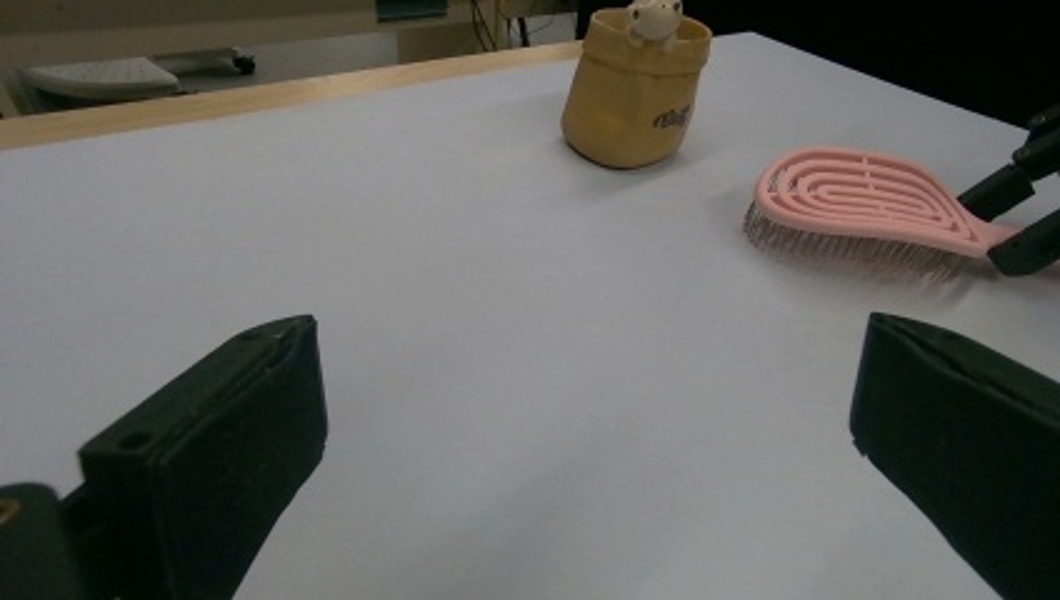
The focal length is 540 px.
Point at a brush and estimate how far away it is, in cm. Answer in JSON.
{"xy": [851, 206], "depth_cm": 27.5}
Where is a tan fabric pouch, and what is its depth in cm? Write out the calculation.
Position in the image: (631, 98)
Edges: (576, 73), (692, 104)
Size in the image = sqrt((692 - 576)^2 + (104 - 73)^2) = 120 px
Physical size ≈ 7.3 cm
Distance from the camera = focal length * physical size / size in the image = 540 * 7.3 / 120 = 32.9 cm
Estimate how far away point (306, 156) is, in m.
0.316
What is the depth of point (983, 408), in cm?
6.8
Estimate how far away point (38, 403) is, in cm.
17.7
